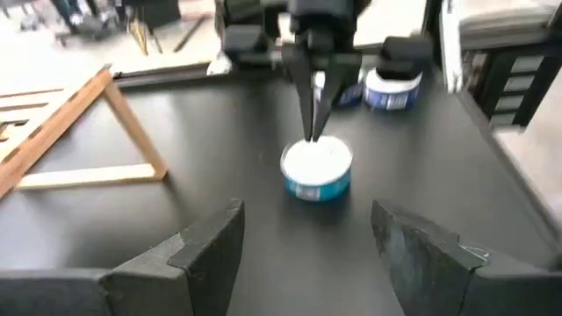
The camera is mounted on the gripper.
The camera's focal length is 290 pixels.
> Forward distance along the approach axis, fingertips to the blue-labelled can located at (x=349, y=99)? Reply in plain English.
About 38.3 centimetres, forward only.
